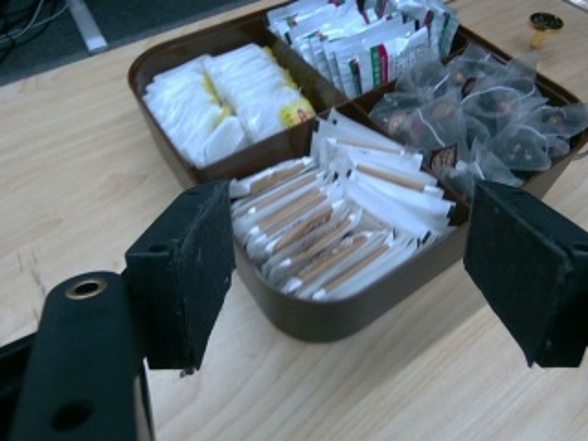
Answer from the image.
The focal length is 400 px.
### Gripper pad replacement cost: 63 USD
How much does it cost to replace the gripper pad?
63 USD

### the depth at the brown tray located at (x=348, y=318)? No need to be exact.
21 cm.

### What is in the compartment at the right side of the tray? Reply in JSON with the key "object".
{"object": "translucent mesh-like bags, possibly tea bags"}

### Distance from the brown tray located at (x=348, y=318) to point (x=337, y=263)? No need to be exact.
3 cm.

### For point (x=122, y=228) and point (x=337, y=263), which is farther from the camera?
Point (x=122, y=228).

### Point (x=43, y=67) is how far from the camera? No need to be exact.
155 cm.

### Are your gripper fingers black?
Yes, they're black.

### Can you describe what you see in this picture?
Between two black gripper fingers, I see a brown divided tray on a light wooden surface, with its sections filled with small packets and clear, mesh-like bags.

